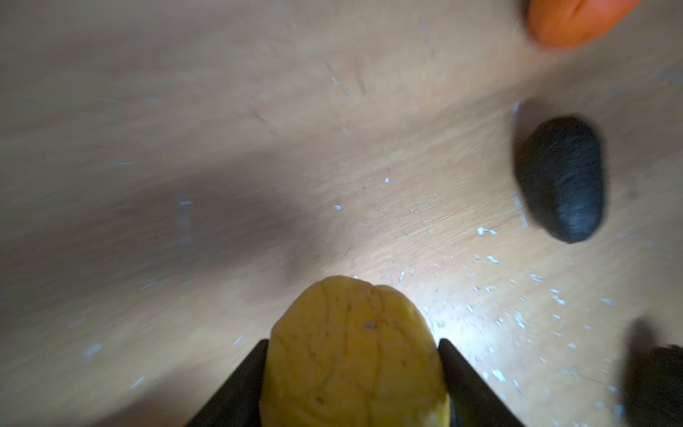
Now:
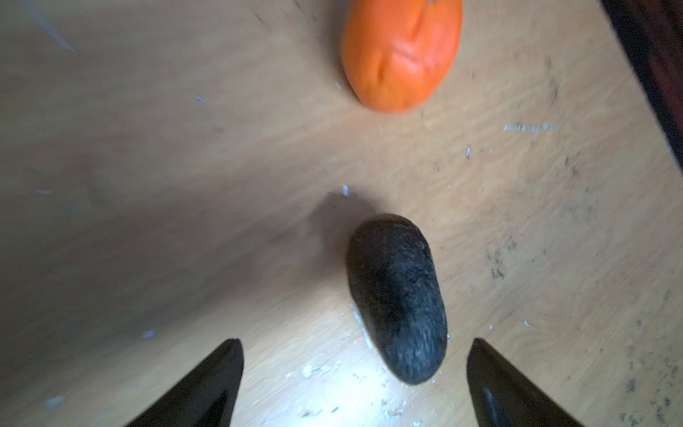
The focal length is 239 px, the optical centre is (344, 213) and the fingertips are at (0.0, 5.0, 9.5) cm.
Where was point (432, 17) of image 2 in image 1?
out of view
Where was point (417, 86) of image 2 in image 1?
[605, 20]
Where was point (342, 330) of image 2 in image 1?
[506, 208]
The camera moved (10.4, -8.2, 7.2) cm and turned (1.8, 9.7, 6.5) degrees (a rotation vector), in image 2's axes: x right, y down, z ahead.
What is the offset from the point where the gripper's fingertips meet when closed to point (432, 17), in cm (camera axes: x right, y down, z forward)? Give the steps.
Match in image 1: out of view, so can't triangulate
Depth ≈ 11.6 cm
Right of the camera ≈ 4.3 cm
Down from the camera ≈ -8.9 cm
Offset = (right, down, depth) − fingertips = (4.3, -8.9, 11.6) − (0.0, 5.0, 9.5) = (4.3, -13.9, 2.1) cm
Between the fingers? no
